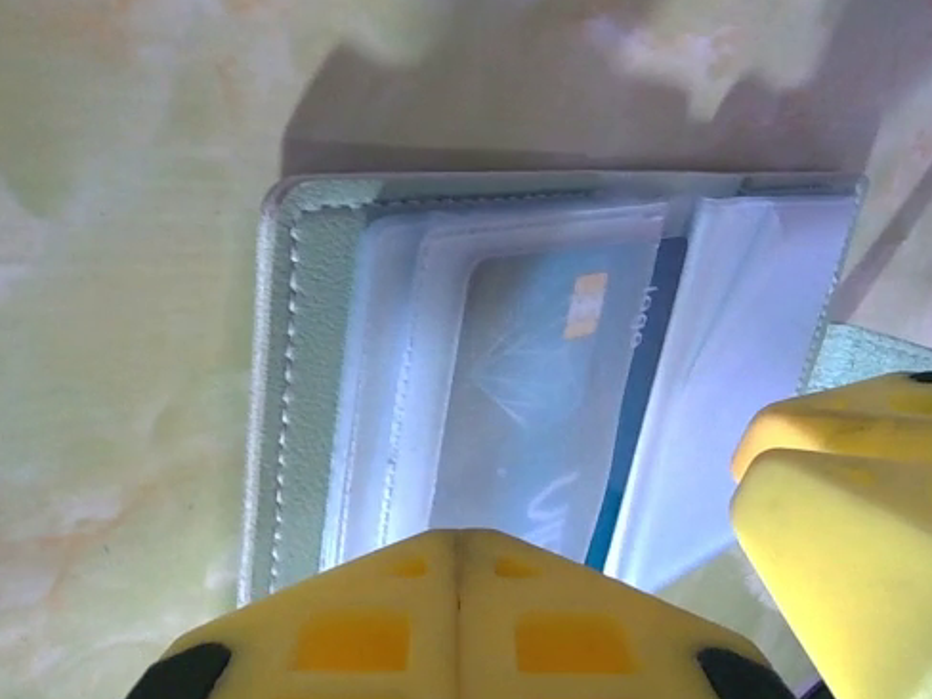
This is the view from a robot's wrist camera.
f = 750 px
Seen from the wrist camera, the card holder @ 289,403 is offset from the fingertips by 2 centimeters left.
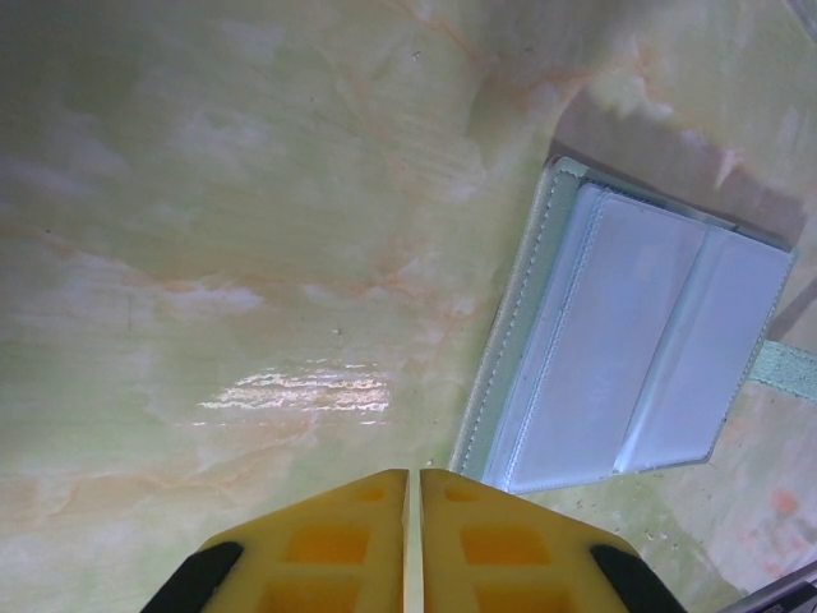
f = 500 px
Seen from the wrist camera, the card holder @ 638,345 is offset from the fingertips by 7 centimeters right.
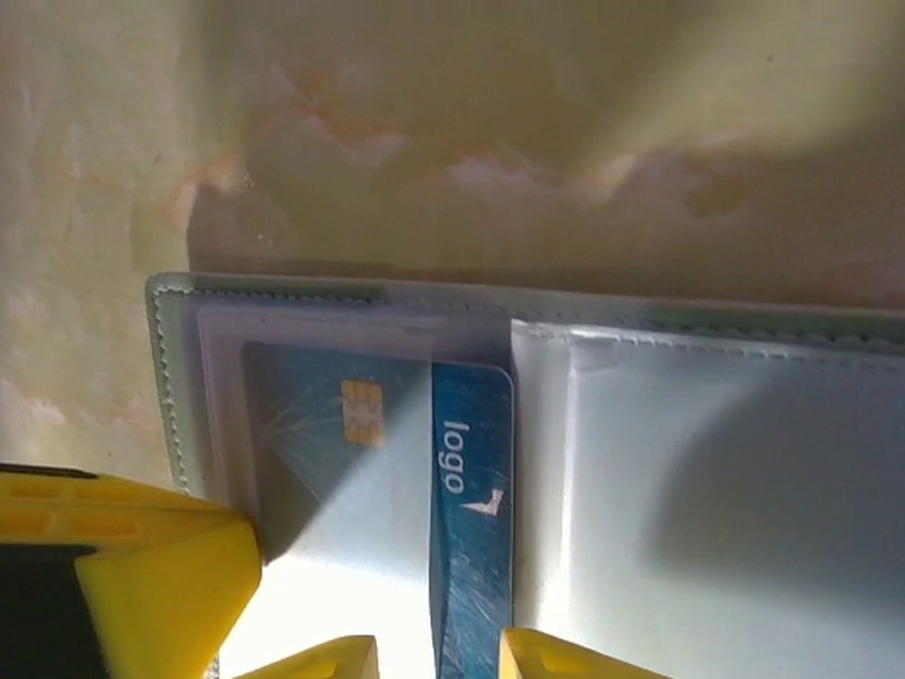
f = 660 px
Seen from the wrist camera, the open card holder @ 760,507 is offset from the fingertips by 4 centimeters right.
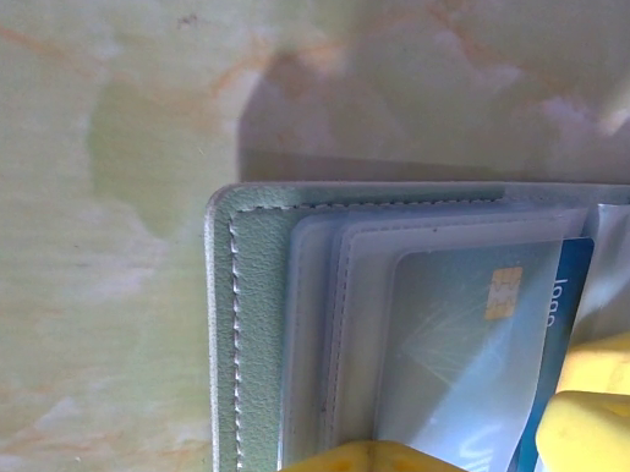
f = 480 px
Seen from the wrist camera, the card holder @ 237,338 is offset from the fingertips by 2 centimeters left.
